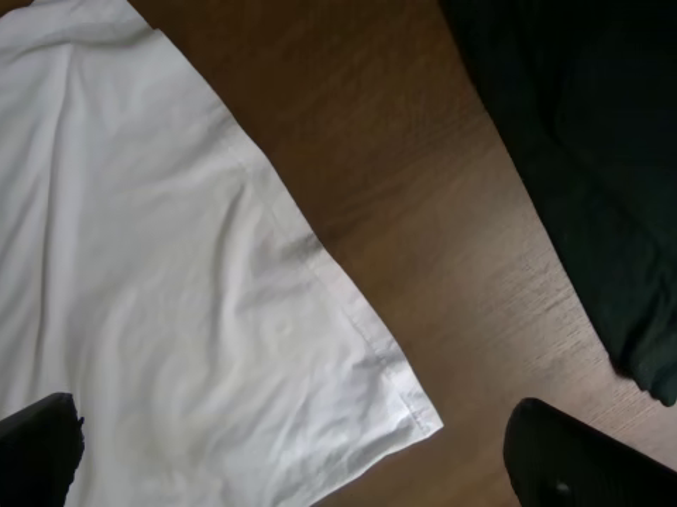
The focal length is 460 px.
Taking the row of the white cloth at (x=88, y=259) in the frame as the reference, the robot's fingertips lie below it.
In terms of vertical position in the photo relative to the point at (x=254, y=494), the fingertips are further up.
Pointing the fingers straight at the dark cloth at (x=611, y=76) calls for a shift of 0.225 m right and 0.051 m up.
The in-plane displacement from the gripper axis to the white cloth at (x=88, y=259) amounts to 0.162 m left and 0.083 m down.
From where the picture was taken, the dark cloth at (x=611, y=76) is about 0.322 m away.
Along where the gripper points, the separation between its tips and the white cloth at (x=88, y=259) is 0.250 m.
